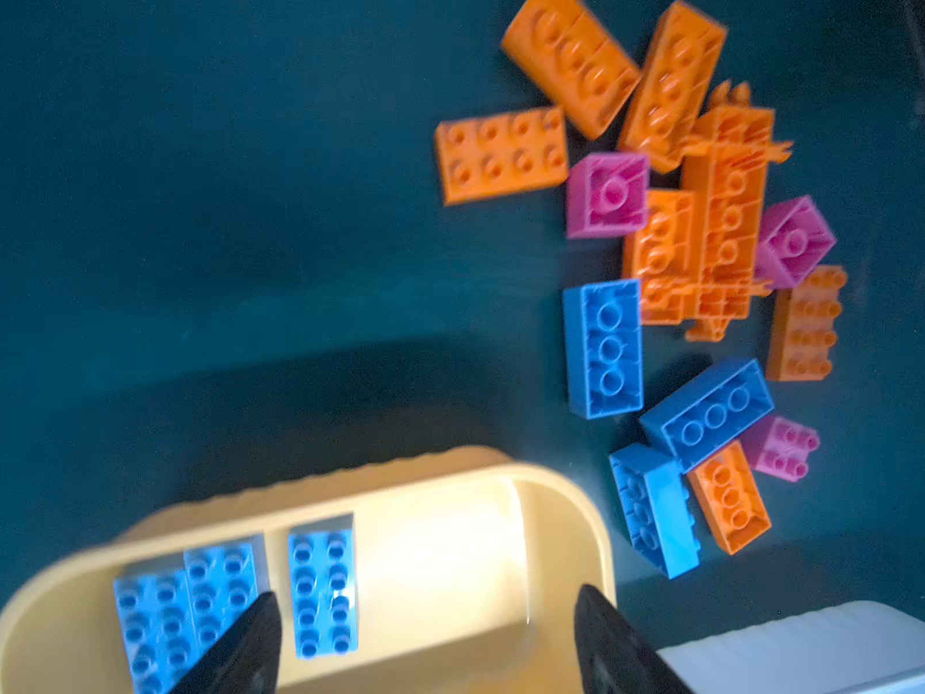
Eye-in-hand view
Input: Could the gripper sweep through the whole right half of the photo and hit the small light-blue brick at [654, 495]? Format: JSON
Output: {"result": "yes"}
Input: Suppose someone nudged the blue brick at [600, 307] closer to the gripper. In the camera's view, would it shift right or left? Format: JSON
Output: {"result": "left"}
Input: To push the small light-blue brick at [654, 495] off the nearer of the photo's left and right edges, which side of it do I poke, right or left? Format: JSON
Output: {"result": "left"}
